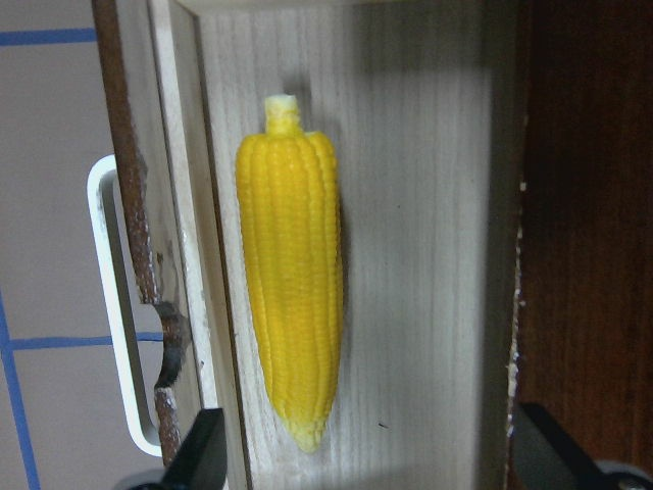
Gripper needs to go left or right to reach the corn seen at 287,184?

Left

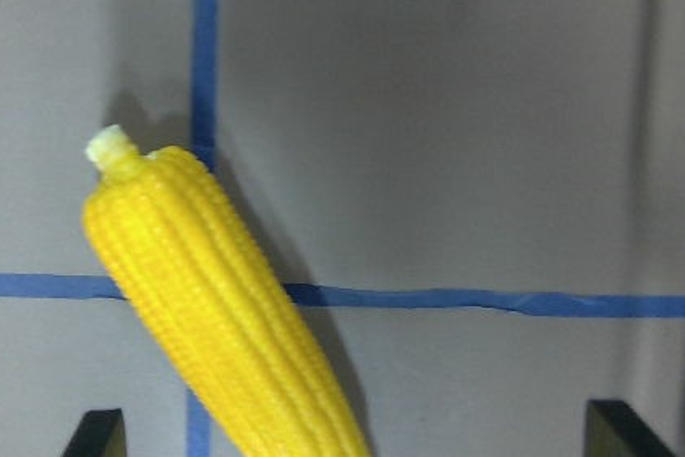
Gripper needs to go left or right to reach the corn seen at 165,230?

Left

